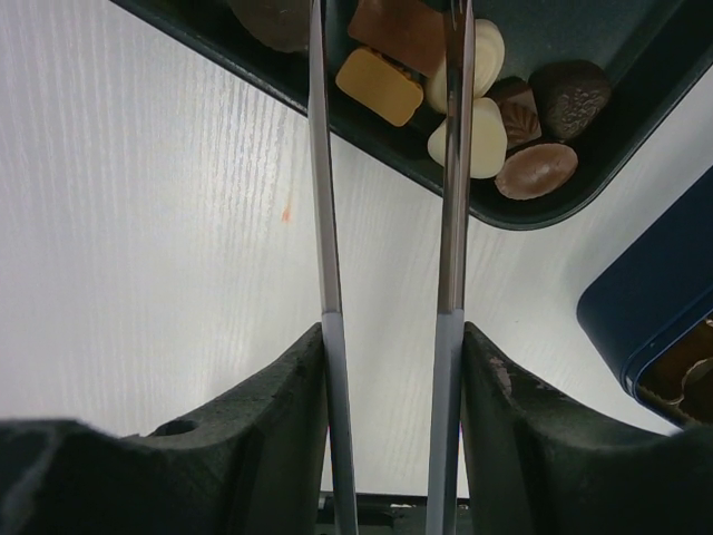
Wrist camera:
What's the straight distance from the surface at (558, 48) over to the surface at (605, 288)? Use centimeters. -> 12.2
What depth would a depth sensor at the camera report for the surface at (496, 49)? Use centimeters. -> 17.9
The surface at (299, 69) is less than 37 centimeters from camera, true? (yes/no) -> yes
Between the surface at (558, 48) and the surface at (605, 288), which is nearer the lens? -> surface at (558, 48)
